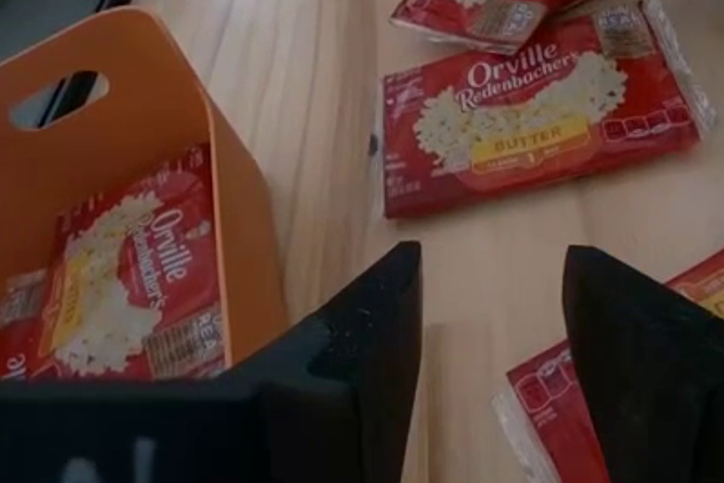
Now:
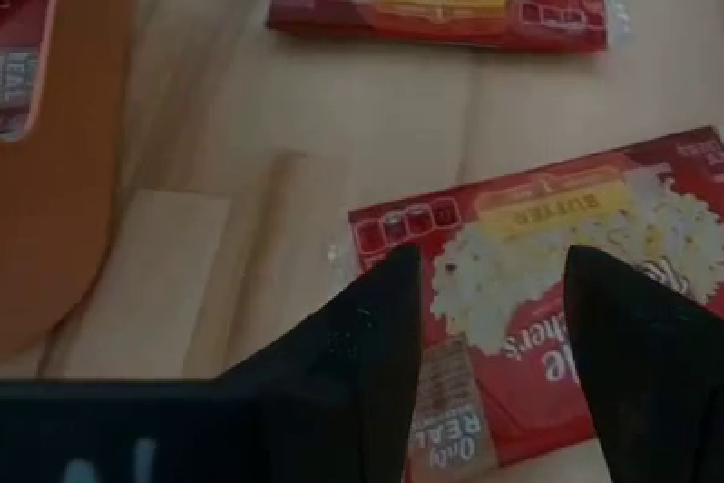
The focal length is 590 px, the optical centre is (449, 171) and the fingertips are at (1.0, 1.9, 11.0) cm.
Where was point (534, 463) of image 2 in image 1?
out of view
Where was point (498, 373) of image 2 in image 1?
out of view
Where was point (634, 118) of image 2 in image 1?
out of view
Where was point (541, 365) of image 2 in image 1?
out of view
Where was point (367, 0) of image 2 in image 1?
[464, 167]
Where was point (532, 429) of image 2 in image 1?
out of view
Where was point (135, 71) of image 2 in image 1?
[290, 289]
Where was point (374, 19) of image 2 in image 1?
[475, 182]
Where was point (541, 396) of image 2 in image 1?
out of view
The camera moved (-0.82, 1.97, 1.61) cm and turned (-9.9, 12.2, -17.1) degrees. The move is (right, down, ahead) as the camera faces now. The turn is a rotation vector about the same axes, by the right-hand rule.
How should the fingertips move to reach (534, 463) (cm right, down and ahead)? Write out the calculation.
Same point in image 1: out of view, so can't triangulate
Depth by eye ≈ 18.3 cm
Right of the camera = (x - centre x) × depth / focal length = (534 - 449) × 18.3 / 590 = 2.6 cm
Down from the camera = (y - centre y) × depth / focal length = (463 - 171) × 18.3 / 590 = 9.1 cm
Offset = (right, down, depth) - fingertips = (2.6, 9.1, 18.3) - (1.0, 1.9, 11.0) = (1.6, 7.2, 7.3) cm
Would closing now pinch that exact spot? no
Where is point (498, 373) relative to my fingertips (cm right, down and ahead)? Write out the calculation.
Same point in image 1: out of view, so can't triangulate
Depth by eye ≈ 19.0 cm
Right of the camera = (x - centre x) × depth / focal length = (498 - 449) × 19.0 / 590 = 1.6 cm
Down from the camera = (y - centre y) × depth / focal length = (373 - 171) × 19.0 / 590 = 6.5 cm
Offset = (right, down, depth) - fingertips = (1.6, 6.5, 19.0) - (1.0, 1.9, 11.0) = (0.6, 4.6, 8.0) cm
Would closing now pinch that exact spot? no
